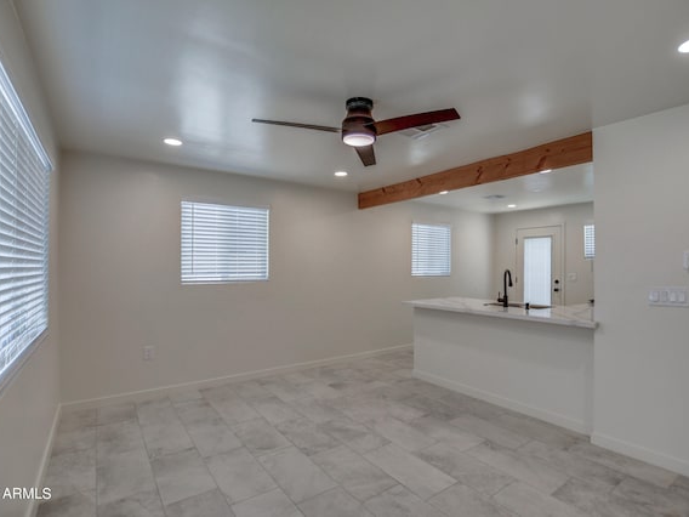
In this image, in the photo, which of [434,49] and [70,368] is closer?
[434,49]

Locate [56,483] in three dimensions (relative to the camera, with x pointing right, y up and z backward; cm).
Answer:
(-181, -142, -249)

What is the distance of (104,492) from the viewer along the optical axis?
240 cm

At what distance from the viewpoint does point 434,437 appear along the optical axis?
10.1 ft

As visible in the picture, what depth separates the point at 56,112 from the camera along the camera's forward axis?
9.28 feet

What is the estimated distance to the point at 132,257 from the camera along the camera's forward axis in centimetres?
402

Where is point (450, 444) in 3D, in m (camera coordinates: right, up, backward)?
(0.82, -1.43, -2.95)

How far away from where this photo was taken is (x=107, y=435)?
321cm

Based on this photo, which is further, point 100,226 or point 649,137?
point 100,226

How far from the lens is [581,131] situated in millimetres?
3053

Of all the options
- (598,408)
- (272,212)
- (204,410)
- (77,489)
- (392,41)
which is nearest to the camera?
(392,41)

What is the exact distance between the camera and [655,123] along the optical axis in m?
2.67

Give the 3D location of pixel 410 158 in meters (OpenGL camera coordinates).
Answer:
(0.66, 1.00, -3.86)

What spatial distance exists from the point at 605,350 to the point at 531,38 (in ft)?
7.61

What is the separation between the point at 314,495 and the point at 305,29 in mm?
2551

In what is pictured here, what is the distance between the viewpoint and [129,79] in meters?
2.33

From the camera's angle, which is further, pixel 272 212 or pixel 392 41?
pixel 272 212

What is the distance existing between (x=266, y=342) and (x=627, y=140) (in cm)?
413

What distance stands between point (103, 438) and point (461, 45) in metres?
3.74

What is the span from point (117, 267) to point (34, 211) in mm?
1460

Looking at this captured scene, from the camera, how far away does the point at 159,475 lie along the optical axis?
2.59m

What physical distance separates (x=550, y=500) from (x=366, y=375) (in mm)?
2746

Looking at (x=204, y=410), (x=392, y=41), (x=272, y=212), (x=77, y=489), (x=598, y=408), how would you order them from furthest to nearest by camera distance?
(x=272, y=212) > (x=204, y=410) > (x=598, y=408) > (x=77, y=489) > (x=392, y=41)
